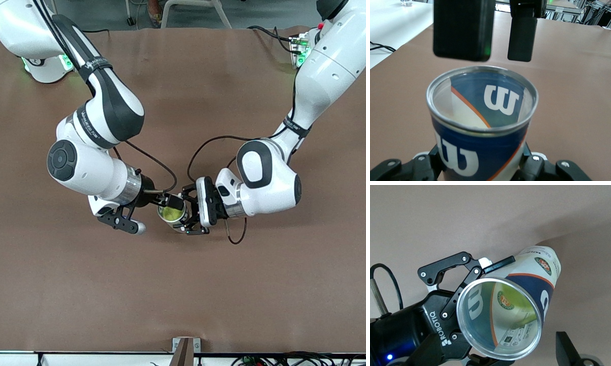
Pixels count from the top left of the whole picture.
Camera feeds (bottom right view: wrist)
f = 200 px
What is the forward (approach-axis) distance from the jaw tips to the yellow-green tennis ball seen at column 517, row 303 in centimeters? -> 2.9 centimetres
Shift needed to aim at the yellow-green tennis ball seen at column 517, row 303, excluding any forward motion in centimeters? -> 1.7 centimetres right, then 1.9 centimetres up
